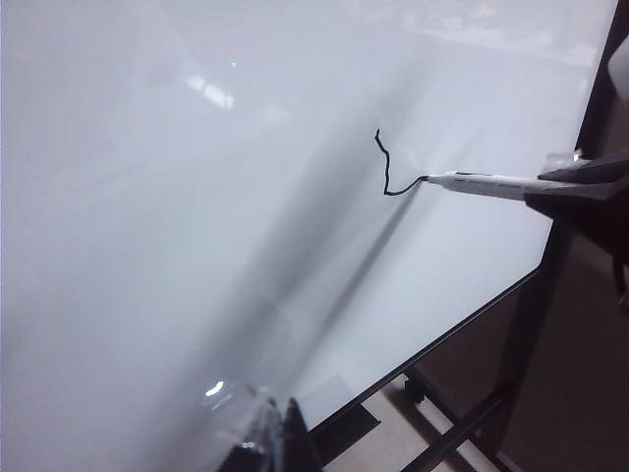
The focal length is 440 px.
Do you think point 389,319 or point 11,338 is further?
point 389,319

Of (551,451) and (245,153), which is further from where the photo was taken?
(551,451)

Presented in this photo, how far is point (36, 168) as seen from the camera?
192 mm

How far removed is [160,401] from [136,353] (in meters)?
0.054

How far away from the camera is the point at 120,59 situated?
19.1 cm

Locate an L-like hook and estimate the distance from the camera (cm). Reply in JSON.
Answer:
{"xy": [386, 172], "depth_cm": 33.2}

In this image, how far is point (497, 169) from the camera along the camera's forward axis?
16.70 inches

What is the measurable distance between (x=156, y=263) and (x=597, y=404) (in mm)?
1268

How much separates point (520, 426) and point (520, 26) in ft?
3.517

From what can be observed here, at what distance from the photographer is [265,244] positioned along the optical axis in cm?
29.5

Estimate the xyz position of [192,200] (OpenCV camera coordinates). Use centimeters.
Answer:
(-7.2, -2.0, 24.5)

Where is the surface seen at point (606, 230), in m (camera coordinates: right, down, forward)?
(0.158, -0.004, 0.249)

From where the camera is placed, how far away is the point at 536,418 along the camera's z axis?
1139 mm

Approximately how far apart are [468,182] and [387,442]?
100.1 centimetres

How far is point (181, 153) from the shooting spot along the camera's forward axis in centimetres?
22.8

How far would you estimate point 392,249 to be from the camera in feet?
1.265

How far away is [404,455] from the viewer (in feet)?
3.675

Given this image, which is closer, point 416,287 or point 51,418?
point 51,418
